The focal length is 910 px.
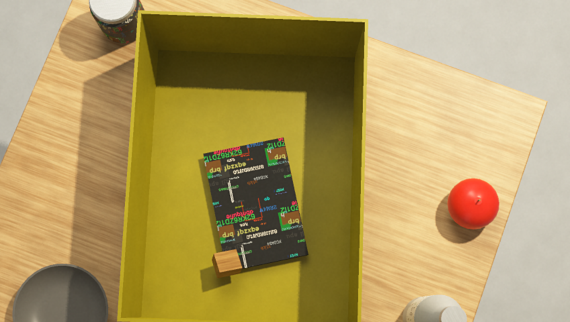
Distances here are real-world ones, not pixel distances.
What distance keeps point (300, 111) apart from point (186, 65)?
0.599 ft

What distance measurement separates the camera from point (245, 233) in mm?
1294

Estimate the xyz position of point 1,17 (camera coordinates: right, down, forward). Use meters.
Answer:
(-0.676, -0.344, 2.184)

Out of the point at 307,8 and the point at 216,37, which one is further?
the point at 307,8

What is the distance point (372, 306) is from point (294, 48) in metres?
0.387

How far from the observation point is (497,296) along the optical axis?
2.080 m

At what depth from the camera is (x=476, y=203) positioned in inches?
49.43

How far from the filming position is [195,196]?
131.9 cm

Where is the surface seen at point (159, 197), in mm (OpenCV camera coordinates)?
(-181, 53, 1319)

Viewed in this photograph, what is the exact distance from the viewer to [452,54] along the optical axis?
85.58 inches

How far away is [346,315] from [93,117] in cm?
46.7

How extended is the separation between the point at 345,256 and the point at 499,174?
0.839 feet

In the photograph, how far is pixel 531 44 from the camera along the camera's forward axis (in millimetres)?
2178

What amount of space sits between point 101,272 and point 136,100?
0.278 m

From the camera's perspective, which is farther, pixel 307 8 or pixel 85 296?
pixel 307 8

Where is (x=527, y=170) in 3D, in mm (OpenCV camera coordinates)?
(564, 21, 2128)

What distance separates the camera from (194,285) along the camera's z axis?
1.298 metres

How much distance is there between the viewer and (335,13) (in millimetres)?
2189

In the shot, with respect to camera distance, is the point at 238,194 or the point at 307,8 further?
the point at 307,8

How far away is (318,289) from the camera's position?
129.8 centimetres

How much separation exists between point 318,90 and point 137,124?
29.0cm
